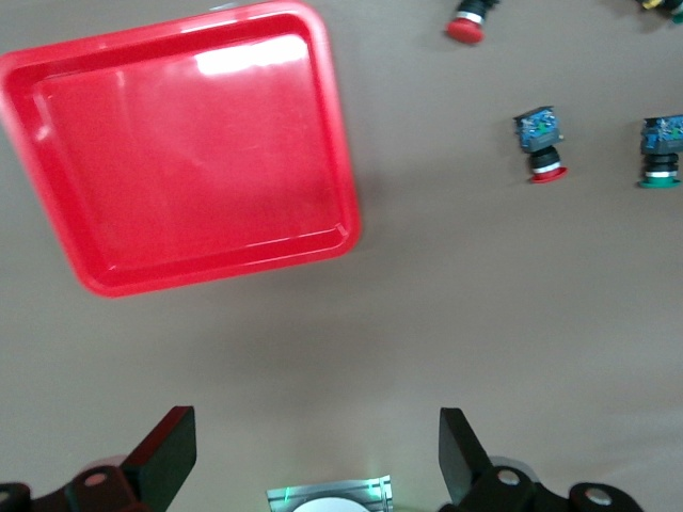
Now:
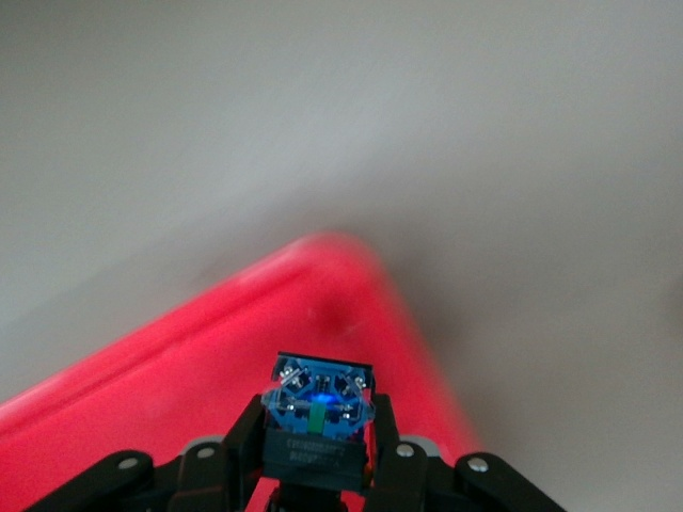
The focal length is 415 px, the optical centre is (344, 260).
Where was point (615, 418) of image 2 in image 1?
[436, 191]
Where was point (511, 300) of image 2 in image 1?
[399, 93]
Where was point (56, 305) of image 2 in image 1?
out of view
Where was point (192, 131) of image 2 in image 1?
out of view
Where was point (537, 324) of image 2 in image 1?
[409, 114]
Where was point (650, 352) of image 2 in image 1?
[467, 156]
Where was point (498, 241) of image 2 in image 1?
[402, 52]
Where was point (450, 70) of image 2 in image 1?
out of view
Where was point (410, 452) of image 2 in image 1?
on the gripper
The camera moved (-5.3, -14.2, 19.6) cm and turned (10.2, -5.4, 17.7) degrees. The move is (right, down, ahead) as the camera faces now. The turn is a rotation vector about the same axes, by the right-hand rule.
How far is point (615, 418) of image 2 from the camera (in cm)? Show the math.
In image 1: (436, 191)
Lens distortion: small
Without the rotation = (436, 191) rotated by (-10.2, 5.4, -17.7) degrees = (461, 233)
Disparity in y = 233 − 418 = -185 px
Pixels from centre = 233 − 260 = -27 px
Depth = (focal length × move down − pixels from centre × move ahead) / disparity = (415 × (-14.2) − (-27) × 19.6) / (-185) = (-5893 − (-529.2)) / (-185) = -5363.8 / (-185) = 29.0 cm
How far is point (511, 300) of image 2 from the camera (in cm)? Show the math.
In image 1: (399, 93)
Lens distortion: small
Without the rotation = (399, 93) rotated by (-10.2, 5.4, -17.7) degrees = (394, 158)
Disparity in y = 158 − 300 = -142 px
Pixels from centre = 158 − 260 = -102 px
Depth = (focal length × move down − pixels from centre × move ahead) / disparity = (415 × (-14.2) − (-102) × 19.6) / (-142) = (-5893 − (-1999.2)) / (-142) = -3893.8 / (-142) = 27.4 cm
